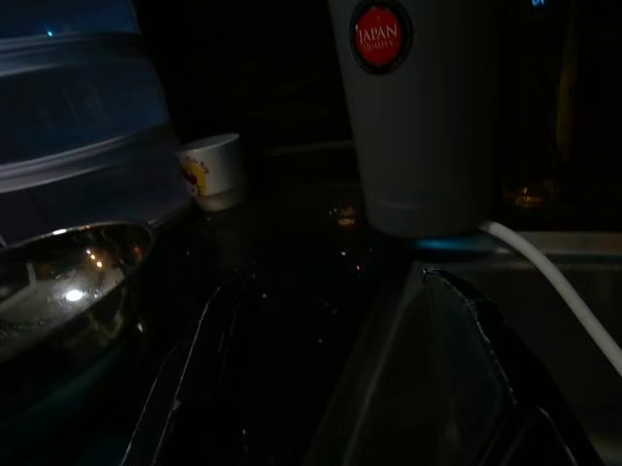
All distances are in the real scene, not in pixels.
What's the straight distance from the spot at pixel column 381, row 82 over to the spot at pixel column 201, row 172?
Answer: That's roughly 10.7 inches.
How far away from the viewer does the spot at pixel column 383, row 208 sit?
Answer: Close to 13.3 inches.
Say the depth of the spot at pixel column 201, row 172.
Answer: Depth: 18.8 inches.
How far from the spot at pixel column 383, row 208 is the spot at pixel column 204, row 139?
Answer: Close to 12.1 inches.
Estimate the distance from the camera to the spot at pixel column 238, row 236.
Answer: Maybe 16.5 inches.
